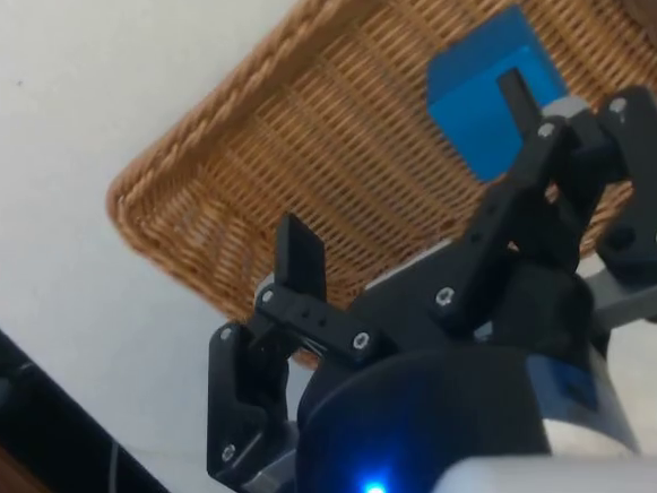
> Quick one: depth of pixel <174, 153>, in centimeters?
It's 35.0 centimeters away.
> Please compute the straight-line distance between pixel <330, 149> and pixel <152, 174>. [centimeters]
Estimated: 10.1 centimeters.
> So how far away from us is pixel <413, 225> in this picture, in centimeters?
Somewhere near 41.8 centimeters.
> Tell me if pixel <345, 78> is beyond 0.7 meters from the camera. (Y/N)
N
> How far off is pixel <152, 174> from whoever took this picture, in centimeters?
36.0 centimeters.
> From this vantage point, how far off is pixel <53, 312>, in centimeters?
It's about 54.3 centimeters away.
